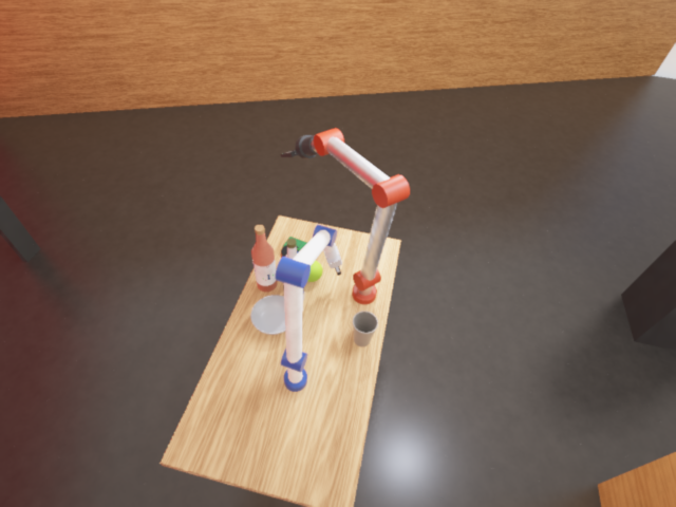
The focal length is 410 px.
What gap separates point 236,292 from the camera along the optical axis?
241.8 cm

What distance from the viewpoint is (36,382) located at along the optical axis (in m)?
2.005

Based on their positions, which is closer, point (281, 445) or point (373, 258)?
point (281, 445)

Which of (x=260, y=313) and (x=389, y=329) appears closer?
(x=260, y=313)

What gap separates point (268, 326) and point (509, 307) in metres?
1.643

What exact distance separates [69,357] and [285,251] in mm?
1469

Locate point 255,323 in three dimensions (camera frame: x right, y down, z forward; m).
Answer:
(-0.283, 0.240, 1.384)

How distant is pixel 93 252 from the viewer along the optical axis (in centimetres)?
255.7

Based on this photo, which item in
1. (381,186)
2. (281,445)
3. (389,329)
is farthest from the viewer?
(389,329)

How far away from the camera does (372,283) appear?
55.78 inches

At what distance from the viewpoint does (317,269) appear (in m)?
1.500

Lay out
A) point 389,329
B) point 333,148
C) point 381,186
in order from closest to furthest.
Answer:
point 381,186
point 333,148
point 389,329

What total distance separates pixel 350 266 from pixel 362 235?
0.184 metres

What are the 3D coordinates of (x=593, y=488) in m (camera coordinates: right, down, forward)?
(1.145, 1.055, 1.822)

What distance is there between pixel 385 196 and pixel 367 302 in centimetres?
52.6

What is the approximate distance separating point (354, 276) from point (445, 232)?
1.576 metres

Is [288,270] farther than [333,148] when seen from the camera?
No

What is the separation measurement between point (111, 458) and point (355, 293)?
1.355 meters

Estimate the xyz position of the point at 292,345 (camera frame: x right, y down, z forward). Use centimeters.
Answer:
(-12.3, 24.7, 108.3)

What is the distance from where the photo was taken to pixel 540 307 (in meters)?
2.454

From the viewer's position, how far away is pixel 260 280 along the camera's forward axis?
4.780 ft

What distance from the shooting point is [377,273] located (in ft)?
4.657

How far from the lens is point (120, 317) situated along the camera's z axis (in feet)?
7.439
